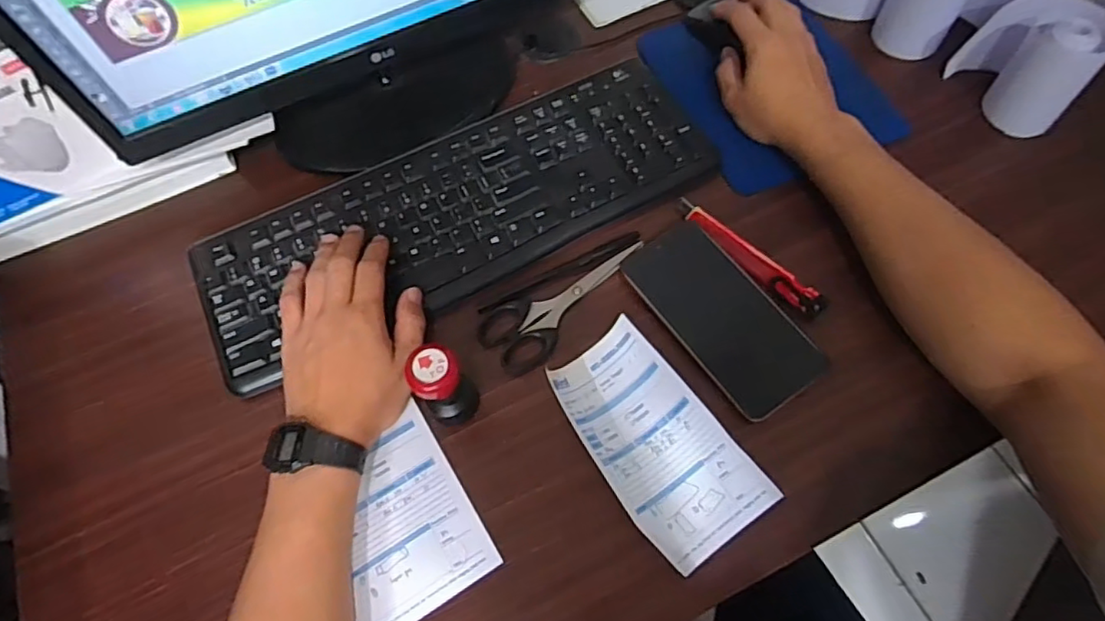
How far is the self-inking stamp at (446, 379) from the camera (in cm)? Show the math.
Edges: (416, 349), (464, 422)
Actual size across the line of sight ≈ 6.1 cm
Size in the image = sqrt((464 - 416)^2 + (422 - 349)^2) = 87 px
Focal length ≈ 610 px
Depth = focal length * actual size / size in the image = 610 * 6.1 / 87 = 42.8 cm
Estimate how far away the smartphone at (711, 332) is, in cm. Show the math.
Edges: (653, 238), (792, 398)
Actual size across the line of sight ≈ 16.2 cm
Size in the image = sqrt((792 - 653)^2 + (398 - 238)^2) = 212 px
Depth = focal length * actual size / size in the image = 610 * 16.2 / 212 = 46.6 cm
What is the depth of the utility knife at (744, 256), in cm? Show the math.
Edges: (680, 206), (824, 309)
Actual size across the line of sight ≈ 14.1 cm
Size in the image = sqrt((824 - 680)^2 + (309 - 206)^2) = 177 px
Depth = focal length * actual size / size in the image = 610 * 14.1 / 177 = 48.6 cm
